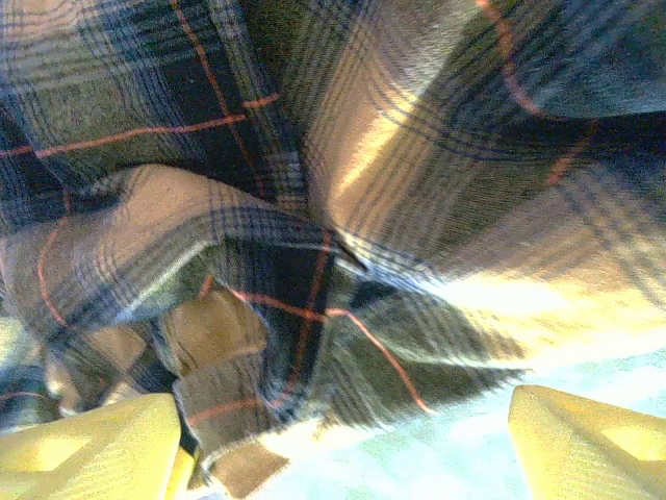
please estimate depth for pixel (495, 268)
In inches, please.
4.0

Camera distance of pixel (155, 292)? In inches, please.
5.2

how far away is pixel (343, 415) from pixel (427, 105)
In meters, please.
0.125

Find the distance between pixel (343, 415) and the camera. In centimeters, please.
16.8

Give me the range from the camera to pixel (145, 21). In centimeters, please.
12.1

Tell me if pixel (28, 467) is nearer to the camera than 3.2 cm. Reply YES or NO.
NO.

